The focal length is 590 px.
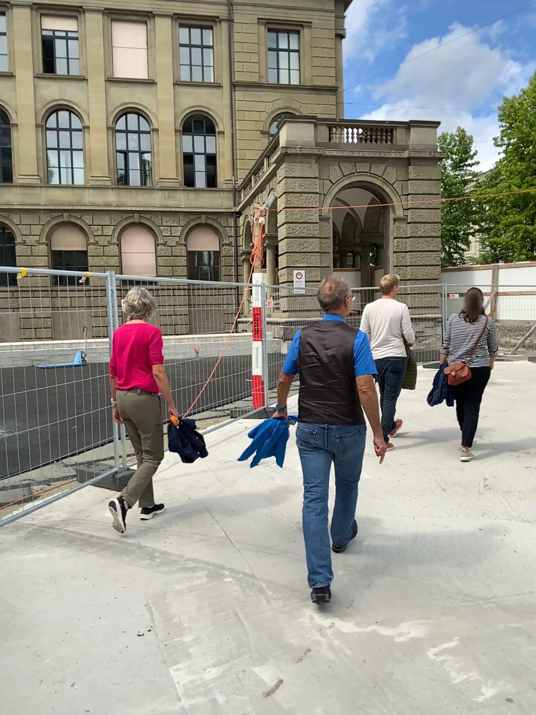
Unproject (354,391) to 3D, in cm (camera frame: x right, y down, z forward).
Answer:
(46, 19, 320)

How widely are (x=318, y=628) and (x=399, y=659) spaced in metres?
0.43

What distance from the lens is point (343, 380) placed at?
3.18 meters

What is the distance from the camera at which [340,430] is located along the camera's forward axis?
3201mm

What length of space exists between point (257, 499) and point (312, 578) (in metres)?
1.77

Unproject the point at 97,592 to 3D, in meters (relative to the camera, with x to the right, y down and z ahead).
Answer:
(-0.97, 1.34, 3.36)

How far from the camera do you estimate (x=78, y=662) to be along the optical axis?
106 inches

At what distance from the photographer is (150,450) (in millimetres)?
4398

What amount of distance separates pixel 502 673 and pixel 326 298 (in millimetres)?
1922

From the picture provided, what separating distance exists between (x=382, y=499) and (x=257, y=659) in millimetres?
2256

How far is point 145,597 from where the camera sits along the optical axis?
10.7 ft

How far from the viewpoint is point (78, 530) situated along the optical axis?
14.4 feet

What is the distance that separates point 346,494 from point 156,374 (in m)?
1.66

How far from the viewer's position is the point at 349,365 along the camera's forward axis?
3186mm

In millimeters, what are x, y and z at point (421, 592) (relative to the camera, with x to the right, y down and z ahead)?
(811, 1260, 3162)

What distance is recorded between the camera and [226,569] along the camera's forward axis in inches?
140

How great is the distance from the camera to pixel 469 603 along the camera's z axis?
119 inches
